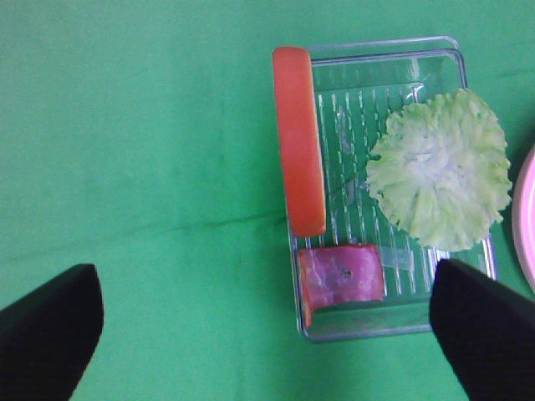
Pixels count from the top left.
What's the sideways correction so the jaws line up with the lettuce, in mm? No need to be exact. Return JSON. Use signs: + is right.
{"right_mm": 131}
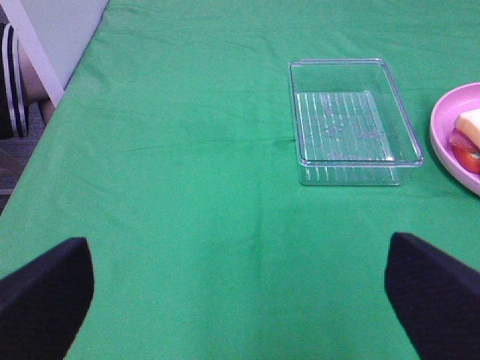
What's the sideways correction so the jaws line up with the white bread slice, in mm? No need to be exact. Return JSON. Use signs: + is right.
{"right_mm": 275}
